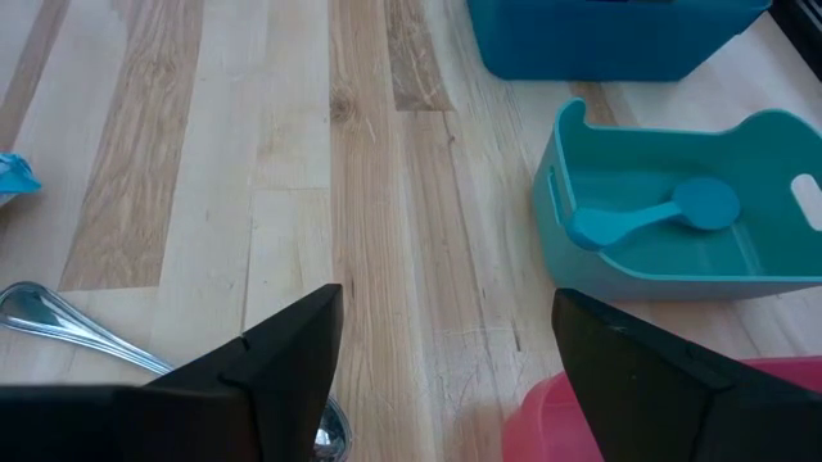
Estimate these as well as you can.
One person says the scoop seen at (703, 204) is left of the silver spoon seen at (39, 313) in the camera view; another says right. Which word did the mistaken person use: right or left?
left
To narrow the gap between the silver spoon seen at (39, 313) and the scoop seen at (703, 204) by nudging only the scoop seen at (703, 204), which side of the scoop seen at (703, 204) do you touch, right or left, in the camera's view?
right
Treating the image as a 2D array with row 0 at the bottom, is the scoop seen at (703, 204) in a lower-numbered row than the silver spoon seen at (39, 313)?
no
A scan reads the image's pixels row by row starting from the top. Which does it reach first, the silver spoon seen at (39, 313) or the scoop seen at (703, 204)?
the scoop
